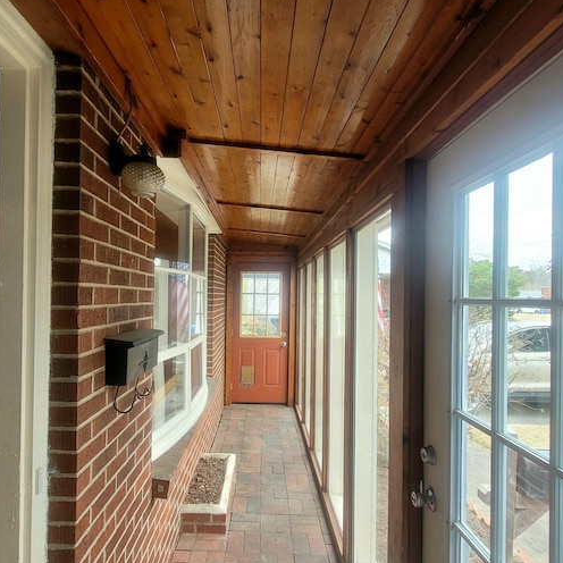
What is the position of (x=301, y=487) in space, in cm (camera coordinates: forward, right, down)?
(278, 15, 167)

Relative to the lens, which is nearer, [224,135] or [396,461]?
[396,461]

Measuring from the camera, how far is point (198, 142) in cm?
165

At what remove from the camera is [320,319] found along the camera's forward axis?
132 inches

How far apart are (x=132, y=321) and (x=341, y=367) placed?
196 centimetres

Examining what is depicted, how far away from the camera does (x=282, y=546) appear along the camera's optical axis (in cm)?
211

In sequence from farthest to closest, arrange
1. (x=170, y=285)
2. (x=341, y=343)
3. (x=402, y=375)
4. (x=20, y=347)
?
1. (x=341, y=343)
2. (x=170, y=285)
3. (x=402, y=375)
4. (x=20, y=347)

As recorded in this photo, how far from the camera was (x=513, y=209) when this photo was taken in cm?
86

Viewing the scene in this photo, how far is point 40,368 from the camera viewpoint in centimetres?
89

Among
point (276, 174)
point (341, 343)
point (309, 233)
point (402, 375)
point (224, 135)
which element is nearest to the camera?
point (402, 375)

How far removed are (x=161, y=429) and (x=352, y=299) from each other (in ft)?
4.85

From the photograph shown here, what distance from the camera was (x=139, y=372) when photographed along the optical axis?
1228 millimetres

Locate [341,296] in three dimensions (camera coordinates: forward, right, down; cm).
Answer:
(282, 46, 13)

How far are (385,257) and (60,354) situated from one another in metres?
2.10

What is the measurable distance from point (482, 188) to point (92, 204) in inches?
43.6

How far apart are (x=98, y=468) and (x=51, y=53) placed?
124 centimetres

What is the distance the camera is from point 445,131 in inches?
42.6

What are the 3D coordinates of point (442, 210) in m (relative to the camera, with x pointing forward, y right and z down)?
(1.15, 0.50, -0.22)

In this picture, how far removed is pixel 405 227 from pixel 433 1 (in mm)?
624

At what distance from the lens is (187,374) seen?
2800 mm

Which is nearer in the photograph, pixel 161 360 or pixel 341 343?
pixel 161 360

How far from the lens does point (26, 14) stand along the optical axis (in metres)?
0.78
